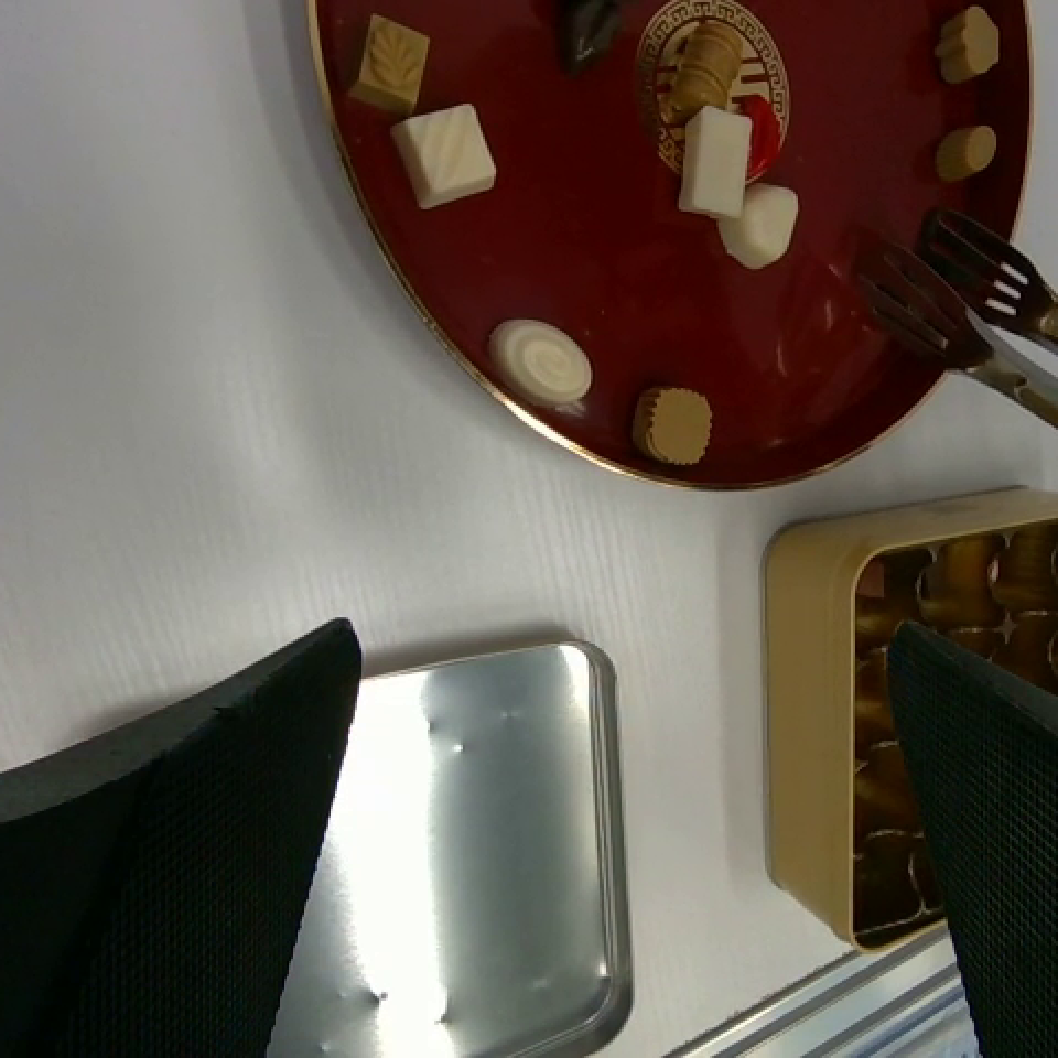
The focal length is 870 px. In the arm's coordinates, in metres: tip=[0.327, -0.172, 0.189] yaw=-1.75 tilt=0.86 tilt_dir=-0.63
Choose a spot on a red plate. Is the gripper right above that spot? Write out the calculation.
Red plate: pixel (578, 243)
Spot straight below the gripper: (397, 530)
Offset right in the image: about 0.066 m
Offset up in the image: about 0.101 m
Image right, in the arm's axes = (cos(yaw), sin(yaw)) = (cos(-1.75), sin(-1.75)) = (-0.178, -0.984)
Image up, in the arm's axes = (-sin(yaw), cos(yaw)) = (0.984, -0.178)
Move = offset right * image right + offset up * image up = 0.066 * (-0.178, -0.984) + 0.101 * (0.984, -0.178) = (0.088, -0.083) m
Goal = tip + move = (0.327, -0.172) + (0.088, -0.083) = (0.415, -0.255) m
Length of the move = sqrt(0.088^2 + (-0.083)^2) = 0.121 m
Lined up (within 0.02 m)? 0.121 >= 0.02, so no
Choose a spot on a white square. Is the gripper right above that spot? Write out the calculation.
White square: pixel (441, 144)
Spot straight below the gripper: (397, 530)
Offset right in the image: about 0.012 m
Offset up in the image: about 0.125 m
Image right, in the arm's axes = (cos(yaw), sin(yaw)) = (cos(-1.75), sin(-1.75)) = (-0.178, -0.984)
Image up, in the arm's axes = (-sin(yaw), cos(yaw)) = (0.984, -0.178)
Move = offset right * image right + offset up * image up = 0.012 * (-0.178, -0.984) + 0.125 * (0.984, -0.178) = (0.121, -0.034) m
Goal = tip + move = (0.327, -0.172) + (0.121, -0.034) = (0.448, -0.206) m
Length of the move = sqrt(0.121^2 + (-0.034)^2) = 0.126 m
Lined up (within 0.02 m)? 0.126 >= 0.02, so no
